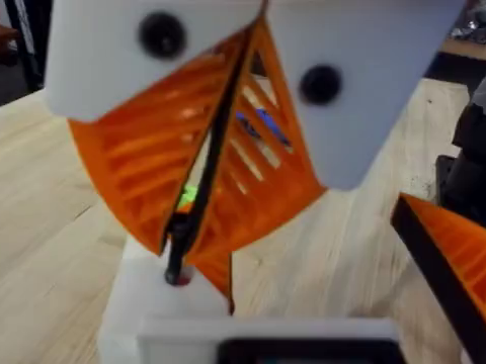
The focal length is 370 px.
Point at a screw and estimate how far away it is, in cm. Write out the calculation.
Position in the image: (161, 34)
Edges: (139, 35), (185, 35)
Size in the image = 185 - 139 = 46 px
Actual size ≈ 1.0 cm
Depth = focal length · actual size / size in the image = 370 · 1.0 / 46 = 8.0 cm
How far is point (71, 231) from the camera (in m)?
0.402
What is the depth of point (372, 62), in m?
0.103
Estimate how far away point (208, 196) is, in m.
0.141
